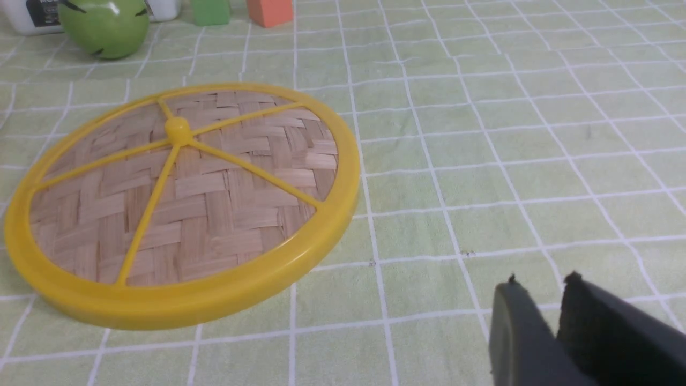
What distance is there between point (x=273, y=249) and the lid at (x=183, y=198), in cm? I get 6.3 centimetres.
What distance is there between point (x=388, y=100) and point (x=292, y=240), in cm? I get 18.3 centimetres.
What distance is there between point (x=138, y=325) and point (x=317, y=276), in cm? I get 9.6 centimetres.
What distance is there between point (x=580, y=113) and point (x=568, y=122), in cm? I get 1.7 centimetres.
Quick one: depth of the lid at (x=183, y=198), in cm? 28.0 centimetres.
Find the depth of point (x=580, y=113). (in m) Looks like 0.376 metres.
